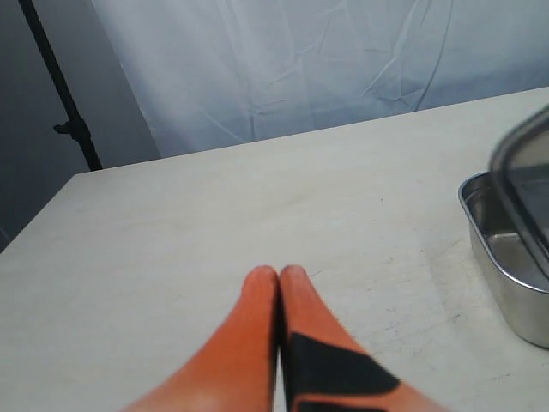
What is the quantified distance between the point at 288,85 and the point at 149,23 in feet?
0.816

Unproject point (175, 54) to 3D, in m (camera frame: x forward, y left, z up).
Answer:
(0.719, 0.166, 0.224)

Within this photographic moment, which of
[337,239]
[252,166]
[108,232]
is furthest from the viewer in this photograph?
[252,166]

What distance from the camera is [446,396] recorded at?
284 mm

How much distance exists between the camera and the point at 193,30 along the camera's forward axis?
695 mm

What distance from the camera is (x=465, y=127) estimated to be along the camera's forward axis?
23.83 inches

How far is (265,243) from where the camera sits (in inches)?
18.38

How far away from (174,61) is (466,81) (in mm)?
495

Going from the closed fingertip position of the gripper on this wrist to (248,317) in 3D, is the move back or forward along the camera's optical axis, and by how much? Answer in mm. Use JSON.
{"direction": "back", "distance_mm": 32}

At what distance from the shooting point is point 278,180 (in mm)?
585

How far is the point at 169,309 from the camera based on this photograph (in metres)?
0.409

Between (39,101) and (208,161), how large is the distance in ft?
1.449

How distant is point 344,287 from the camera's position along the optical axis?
386 millimetres

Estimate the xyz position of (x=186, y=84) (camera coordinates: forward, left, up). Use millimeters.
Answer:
(748, 154, 180)

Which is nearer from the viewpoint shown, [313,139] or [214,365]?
[214,365]

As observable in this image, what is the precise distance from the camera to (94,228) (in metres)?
0.575

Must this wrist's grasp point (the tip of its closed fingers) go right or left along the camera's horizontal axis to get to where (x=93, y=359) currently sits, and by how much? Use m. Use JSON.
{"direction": "left", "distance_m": 0.160}

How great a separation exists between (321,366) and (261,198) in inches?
18.94

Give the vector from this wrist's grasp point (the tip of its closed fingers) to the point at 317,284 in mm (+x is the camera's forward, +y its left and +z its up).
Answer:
(277, -40, -60)

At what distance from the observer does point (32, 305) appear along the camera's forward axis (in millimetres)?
461

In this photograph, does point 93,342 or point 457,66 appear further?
point 457,66

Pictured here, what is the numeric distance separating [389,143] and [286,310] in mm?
548

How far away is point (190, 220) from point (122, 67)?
0.354 meters

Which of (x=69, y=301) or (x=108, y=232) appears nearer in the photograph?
(x=69, y=301)

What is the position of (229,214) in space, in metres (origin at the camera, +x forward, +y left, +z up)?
(0.534, 0.056, -0.035)

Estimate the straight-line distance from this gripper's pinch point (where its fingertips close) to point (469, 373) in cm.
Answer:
24.0

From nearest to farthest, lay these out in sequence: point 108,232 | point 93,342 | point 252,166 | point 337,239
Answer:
point 93,342
point 337,239
point 108,232
point 252,166
